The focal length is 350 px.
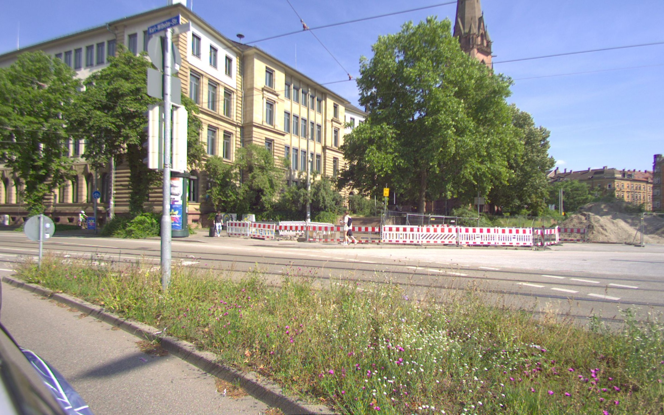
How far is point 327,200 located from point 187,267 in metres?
18.4

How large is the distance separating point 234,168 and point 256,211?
4.22 metres

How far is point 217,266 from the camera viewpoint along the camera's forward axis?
10.2 metres

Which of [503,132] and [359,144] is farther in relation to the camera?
[503,132]

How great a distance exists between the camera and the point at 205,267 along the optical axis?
1005 centimetres

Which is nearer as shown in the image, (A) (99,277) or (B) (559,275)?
(A) (99,277)

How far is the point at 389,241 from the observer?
19746 mm

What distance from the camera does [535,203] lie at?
66044 millimetres

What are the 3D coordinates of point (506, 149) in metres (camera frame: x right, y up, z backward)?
(17.23, 5.27, -33.19)

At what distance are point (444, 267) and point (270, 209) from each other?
21619 millimetres

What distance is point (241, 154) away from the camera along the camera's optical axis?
31.2 metres

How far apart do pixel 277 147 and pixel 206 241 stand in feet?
73.0

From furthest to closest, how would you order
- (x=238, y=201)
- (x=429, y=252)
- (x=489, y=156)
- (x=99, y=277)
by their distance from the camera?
(x=489, y=156)
(x=238, y=201)
(x=429, y=252)
(x=99, y=277)

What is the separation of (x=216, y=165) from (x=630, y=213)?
4015 centimetres

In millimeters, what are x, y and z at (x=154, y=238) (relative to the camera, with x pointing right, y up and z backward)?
(-11504, -2092, -23055)

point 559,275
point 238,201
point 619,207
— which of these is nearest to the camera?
point 559,275

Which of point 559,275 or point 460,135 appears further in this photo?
point 460,135

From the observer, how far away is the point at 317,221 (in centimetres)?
2833

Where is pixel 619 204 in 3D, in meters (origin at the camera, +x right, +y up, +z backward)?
(29.52, 0.16, -34.80)

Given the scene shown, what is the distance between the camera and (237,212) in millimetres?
31736

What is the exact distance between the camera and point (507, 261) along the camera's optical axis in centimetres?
1205

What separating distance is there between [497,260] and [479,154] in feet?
77.0

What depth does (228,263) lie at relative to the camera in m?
10.7
